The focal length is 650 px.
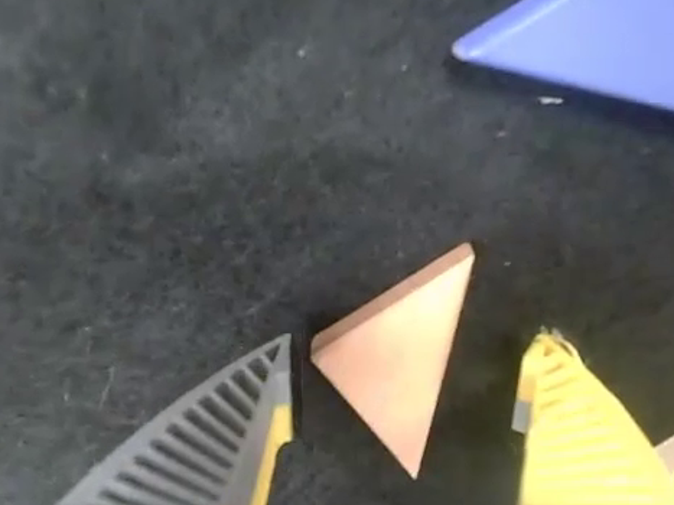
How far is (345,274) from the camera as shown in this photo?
11.7 cm

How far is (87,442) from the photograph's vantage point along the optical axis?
132 millimetres

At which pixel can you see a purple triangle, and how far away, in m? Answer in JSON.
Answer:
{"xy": [667, 25], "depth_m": 0.089}

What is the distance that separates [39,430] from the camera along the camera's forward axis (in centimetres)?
13.1

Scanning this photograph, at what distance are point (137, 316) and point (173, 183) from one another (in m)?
0.027

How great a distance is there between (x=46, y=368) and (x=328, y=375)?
53 mm

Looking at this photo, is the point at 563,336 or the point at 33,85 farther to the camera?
the point at 563,336

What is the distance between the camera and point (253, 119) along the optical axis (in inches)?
4.11

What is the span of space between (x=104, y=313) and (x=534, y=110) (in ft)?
0.269

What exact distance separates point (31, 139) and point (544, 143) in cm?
8.2

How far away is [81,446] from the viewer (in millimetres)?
133

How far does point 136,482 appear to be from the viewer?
0.088 meters

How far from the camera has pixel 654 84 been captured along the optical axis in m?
0.093

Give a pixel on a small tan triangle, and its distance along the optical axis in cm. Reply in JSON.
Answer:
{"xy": [400, 358], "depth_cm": 12.1}

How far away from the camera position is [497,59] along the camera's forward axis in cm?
9.1

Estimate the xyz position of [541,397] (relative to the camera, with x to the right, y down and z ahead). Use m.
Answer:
(0.033, 0.024, 0.107)

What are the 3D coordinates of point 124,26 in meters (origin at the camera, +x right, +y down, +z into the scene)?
(-0.032, -0.034, 0.098)
